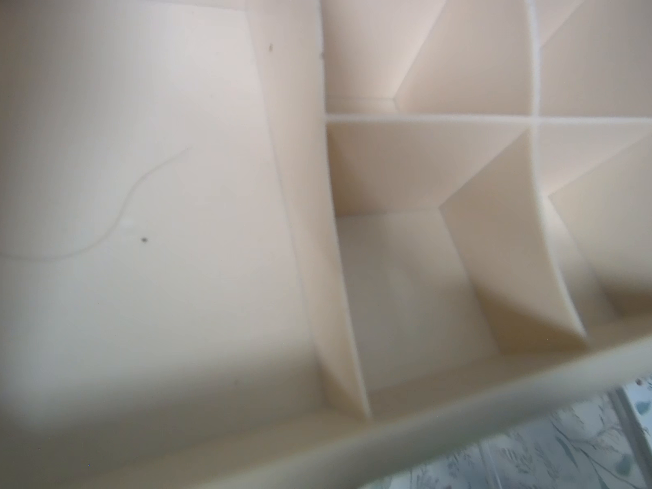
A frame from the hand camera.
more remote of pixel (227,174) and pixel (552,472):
Pixel (552,472).
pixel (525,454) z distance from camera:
12.4 inches.
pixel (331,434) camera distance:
2.9 inches.
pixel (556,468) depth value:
12.6 inches.
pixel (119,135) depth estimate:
3.5 inches.
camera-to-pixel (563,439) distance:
13.2 inches.
